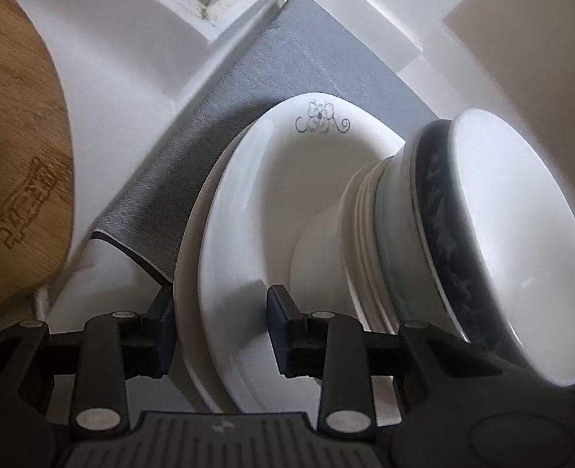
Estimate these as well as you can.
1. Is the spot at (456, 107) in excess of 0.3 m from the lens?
Yes
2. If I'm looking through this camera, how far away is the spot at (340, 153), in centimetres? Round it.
21 cm
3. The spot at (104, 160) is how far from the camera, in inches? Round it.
7 in
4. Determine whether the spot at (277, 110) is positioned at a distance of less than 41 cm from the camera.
Yes
